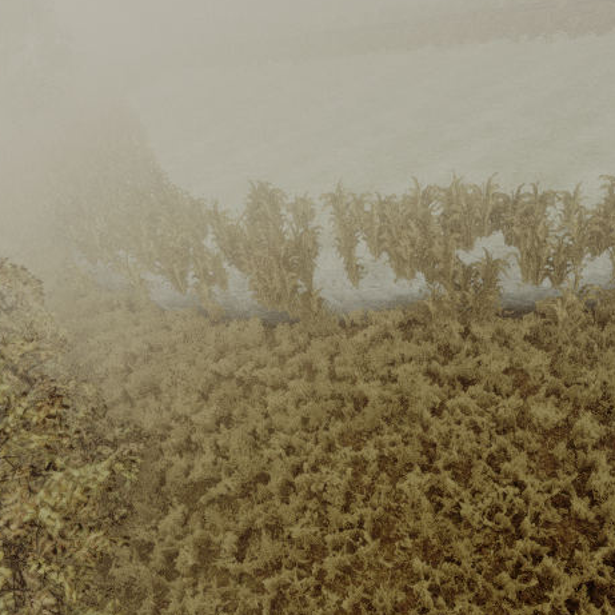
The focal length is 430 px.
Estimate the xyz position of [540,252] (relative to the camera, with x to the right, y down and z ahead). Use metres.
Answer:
(5.31, -1.25, 9.49)

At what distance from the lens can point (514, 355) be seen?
8.34 metres

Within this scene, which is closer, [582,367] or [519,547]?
[519,547]

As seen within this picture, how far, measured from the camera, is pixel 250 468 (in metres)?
7.81

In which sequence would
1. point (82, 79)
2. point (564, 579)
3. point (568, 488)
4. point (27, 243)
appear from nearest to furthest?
point (564, 579) < point (568, 488) < point (27, 243) < point (82, 79)

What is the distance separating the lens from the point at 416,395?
26.1ft

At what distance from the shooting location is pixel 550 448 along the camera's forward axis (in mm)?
7080

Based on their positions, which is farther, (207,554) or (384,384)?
(384,384)

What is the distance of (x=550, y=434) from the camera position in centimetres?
726

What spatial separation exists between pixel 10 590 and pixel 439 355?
24.8ft

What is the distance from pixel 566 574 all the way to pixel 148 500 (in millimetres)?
6491

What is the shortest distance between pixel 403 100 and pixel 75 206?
18.0 meters

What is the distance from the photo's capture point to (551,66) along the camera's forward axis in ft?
74.5

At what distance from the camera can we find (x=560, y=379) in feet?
25.4

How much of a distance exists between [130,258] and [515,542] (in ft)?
48.2

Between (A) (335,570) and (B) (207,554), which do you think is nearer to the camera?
(A) (335,570)

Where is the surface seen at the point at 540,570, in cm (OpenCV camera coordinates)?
(313, 351, 568)

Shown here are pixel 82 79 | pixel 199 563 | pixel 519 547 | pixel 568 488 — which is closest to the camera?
pixel 519 547

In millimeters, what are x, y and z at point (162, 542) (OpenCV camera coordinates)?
(-2363, 3827, 7133)

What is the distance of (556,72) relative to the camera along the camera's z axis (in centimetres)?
2184
